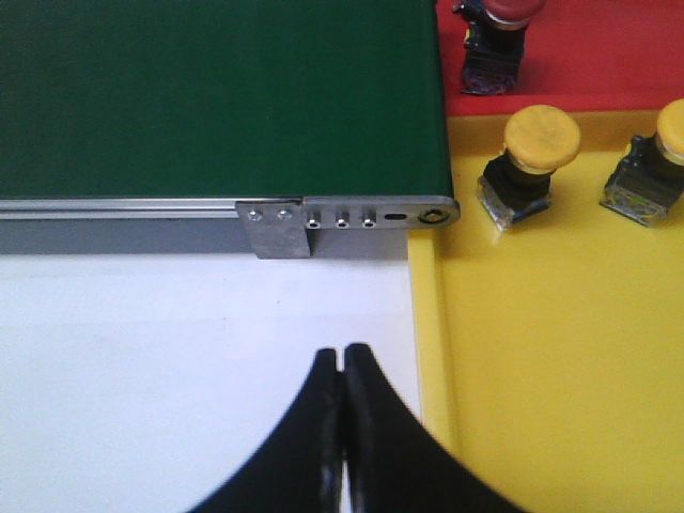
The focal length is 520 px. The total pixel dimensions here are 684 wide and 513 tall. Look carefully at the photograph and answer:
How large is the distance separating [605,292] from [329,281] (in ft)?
0.543

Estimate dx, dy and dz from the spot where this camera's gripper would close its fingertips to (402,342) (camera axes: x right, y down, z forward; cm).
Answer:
(3.3, 2.6, 19.2)

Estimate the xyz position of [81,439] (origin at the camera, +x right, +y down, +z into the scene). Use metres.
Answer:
(-0.146, 0.108, 0.292)

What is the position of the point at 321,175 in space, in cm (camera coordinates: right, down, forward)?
(-1.3, -3.7, 27.6)

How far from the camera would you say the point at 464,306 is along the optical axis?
31.4cm

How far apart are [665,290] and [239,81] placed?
27.9 centimetres

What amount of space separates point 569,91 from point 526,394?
219 mm

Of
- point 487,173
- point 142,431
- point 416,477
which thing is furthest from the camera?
point 487,173

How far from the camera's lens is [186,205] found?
0.906 feet

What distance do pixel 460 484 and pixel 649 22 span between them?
44.6 centimetres

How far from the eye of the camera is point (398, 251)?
1.102 feet

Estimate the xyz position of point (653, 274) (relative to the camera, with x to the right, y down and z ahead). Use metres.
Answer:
(0.185, 0.017, 0.318)

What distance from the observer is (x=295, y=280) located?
33.0cm

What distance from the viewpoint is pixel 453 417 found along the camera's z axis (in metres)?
0.271

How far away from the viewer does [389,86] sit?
11.83 inches

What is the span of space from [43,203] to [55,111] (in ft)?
0.196

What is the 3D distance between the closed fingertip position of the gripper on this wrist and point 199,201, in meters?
0.184

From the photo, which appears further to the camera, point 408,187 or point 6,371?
point 6,371

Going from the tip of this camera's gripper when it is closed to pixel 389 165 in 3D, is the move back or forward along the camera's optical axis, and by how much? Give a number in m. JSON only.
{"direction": "forward", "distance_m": 0.160}

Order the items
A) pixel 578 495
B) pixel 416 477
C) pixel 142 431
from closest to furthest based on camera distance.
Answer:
pixel 416 477 → pixel 578 495 → pixel 142 431

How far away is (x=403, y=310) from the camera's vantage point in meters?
0.318

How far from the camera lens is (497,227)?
1.104 ft

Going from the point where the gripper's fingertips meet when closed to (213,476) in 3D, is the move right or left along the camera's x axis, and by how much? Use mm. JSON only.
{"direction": "left", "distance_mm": 71}

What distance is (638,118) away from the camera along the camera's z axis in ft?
1.107

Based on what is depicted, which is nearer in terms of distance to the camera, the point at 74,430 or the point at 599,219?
the point at 74,430

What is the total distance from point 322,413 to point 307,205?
0.192m
